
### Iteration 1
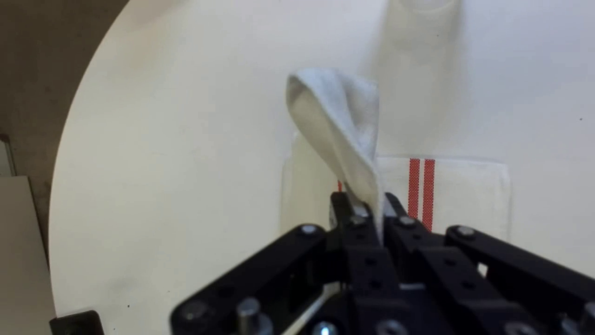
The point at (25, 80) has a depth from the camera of 1443 mm.
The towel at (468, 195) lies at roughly 353 mm from the camera.
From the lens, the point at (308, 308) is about 116 mm away.

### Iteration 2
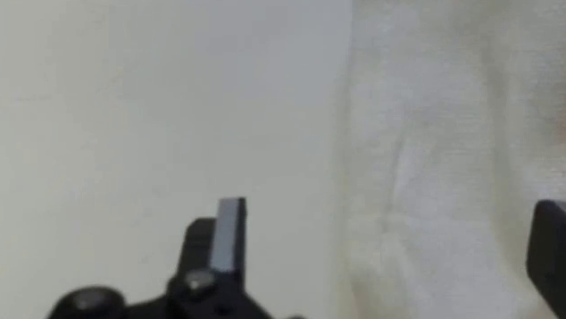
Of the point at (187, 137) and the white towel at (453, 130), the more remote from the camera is the point at (187, 137).
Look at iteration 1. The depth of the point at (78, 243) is 478 mm.
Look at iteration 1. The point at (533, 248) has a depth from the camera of 343 mm.
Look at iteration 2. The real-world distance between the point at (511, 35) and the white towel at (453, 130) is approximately 32 mm.
